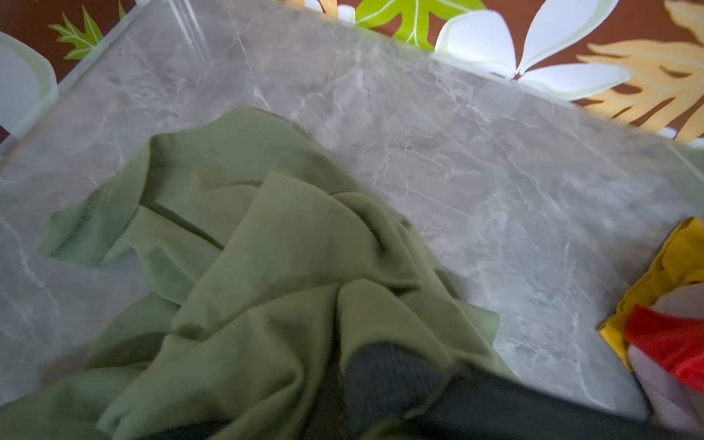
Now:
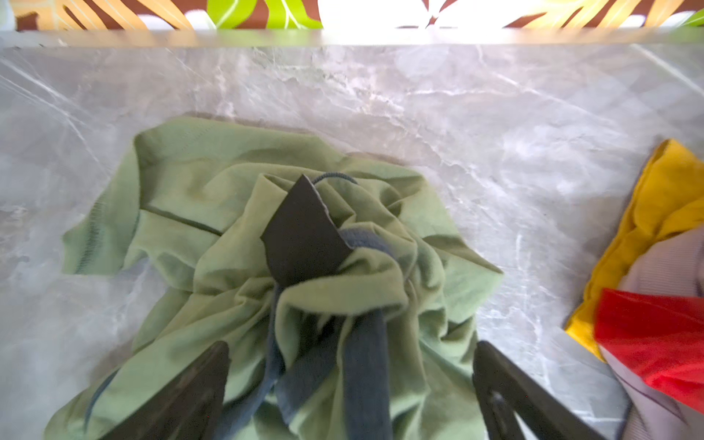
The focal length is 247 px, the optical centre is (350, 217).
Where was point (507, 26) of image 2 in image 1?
[572, 101]
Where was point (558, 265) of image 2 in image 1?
[597, 278]
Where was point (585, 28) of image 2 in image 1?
[631, 124]
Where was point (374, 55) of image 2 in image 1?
[473, 80]
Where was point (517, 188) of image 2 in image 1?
[570, 209]
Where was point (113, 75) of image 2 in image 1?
[279, 21]
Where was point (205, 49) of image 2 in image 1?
[351, 30]
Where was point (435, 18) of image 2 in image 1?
[519, 75]
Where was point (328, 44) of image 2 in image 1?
[441, 61]
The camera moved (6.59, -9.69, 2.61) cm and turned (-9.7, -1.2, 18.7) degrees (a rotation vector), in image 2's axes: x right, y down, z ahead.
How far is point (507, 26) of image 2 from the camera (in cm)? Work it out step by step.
Same point in image 1: (572, 101)
Lens distortion: small, but non-square pixels can throw off triangulation
Estimated depth: about 26.4 cm
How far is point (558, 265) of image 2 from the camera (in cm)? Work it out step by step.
Same point in image 1: (597, 278)
Lens distortion: small
Corrected for the turn = (597, 278) rotated by (9.7, 1.2, -18.7) degrees = (608, 152)
Disparity in y = 152 - 265 = -113 px
Pixels from centre = 152 - 217 = -65 px
Depth = (focal length * move down - pixels from centre * move ahead) / disparity = (247 * (-9.69) - (-65) * 2.61) / (-113) = (-2393.43 - (-169.65)) / (-113) = -2223.78 / (-113) = 19.7 cm
